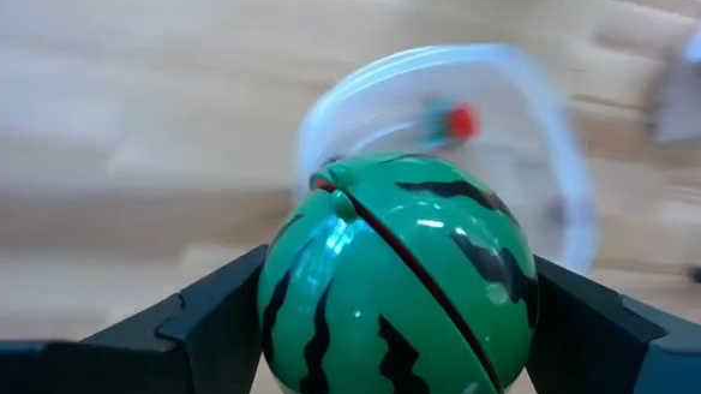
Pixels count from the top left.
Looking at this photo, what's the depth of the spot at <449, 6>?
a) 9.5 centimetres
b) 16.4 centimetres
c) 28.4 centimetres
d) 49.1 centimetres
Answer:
c) 28.4 centimetres
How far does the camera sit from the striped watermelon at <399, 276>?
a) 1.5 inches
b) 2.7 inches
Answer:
b) 2.7 inches
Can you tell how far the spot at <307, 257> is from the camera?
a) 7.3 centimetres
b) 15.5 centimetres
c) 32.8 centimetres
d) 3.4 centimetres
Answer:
a) 7.3 centimetres
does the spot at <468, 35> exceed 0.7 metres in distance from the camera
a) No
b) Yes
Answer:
a) No
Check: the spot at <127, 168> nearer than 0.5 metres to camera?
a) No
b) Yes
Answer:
b) Yes
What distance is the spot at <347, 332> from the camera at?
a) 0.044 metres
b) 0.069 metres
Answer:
b) 0.069 metres
